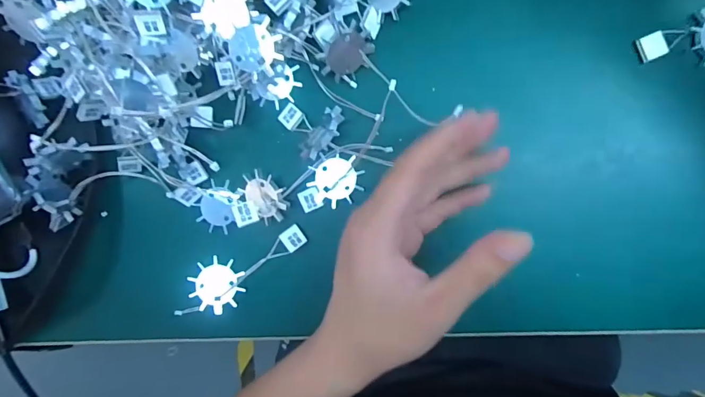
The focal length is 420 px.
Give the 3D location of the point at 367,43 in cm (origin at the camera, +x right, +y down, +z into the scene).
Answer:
(1.0, -10.6, 29.0)

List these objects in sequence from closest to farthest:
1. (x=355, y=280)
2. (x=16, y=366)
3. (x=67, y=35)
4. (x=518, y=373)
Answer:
(x=355, y=280) < (x=67, y=35) < (x=16, y=366) < (x=518, y=373)

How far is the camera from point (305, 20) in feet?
0.924

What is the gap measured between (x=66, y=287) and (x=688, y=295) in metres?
0.451

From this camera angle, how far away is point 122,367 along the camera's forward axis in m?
0.442

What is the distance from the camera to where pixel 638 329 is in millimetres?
293

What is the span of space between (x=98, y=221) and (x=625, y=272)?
1.267ft

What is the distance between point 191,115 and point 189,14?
0.069 meters

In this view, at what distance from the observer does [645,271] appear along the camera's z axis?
0.973 feet

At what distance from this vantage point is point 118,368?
0.437 m

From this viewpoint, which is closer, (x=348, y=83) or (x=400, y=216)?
(x=400, y=216)

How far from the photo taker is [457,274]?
0.220m

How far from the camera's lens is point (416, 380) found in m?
0.415

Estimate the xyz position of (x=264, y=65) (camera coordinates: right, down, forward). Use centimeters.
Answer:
(-5.6, -8.5, 27.3)

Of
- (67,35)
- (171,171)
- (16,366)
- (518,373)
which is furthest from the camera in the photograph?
(518,373)

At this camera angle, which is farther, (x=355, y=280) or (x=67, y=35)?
(x=67, y=35)

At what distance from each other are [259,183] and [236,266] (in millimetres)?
68

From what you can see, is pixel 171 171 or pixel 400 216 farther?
pixel 171 171

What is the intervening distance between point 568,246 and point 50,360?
0.435 meters

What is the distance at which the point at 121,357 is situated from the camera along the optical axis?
1.452 ft

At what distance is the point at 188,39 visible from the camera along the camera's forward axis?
0.273m

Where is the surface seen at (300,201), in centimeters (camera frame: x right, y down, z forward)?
(-3.8, 0.3, 30.8)

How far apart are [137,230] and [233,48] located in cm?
16.5
